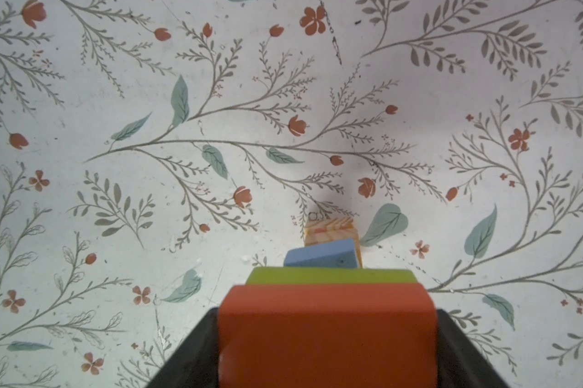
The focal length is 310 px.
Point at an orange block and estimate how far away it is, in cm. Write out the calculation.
Pixel: (320, 348)
Edges: (219, 351), (435, 348)
Size in pixels = sqrt((435 - 219)^2 + (351 - 348)^2) = 216 px
True size: about 5.7 cm
Distance from the camera = focal length * true size / size in pixels = 310 * 5.7 / 216 = 8.2 cm
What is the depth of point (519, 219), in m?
0.190
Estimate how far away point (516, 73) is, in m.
0.185
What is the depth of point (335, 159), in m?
0.189
